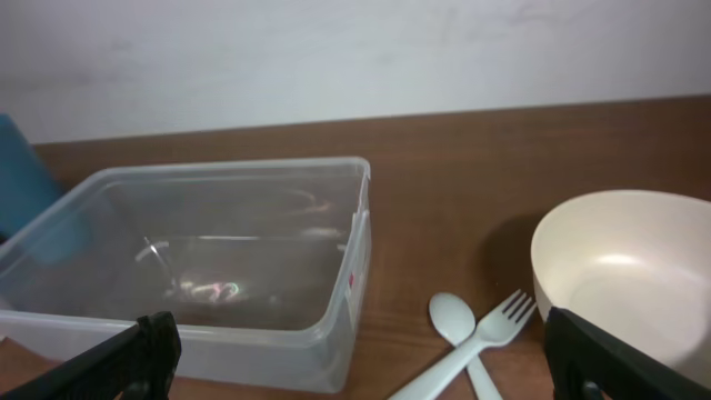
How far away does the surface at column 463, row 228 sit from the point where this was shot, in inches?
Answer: 15.0 inches
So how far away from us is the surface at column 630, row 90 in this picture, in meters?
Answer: 0.543 meters
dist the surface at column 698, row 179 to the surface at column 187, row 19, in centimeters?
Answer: 73.4 centimeters
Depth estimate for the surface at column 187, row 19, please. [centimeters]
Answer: 59.3 centimeters
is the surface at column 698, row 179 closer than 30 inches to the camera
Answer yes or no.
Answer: yes
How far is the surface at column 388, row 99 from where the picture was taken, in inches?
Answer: 24.5 inches
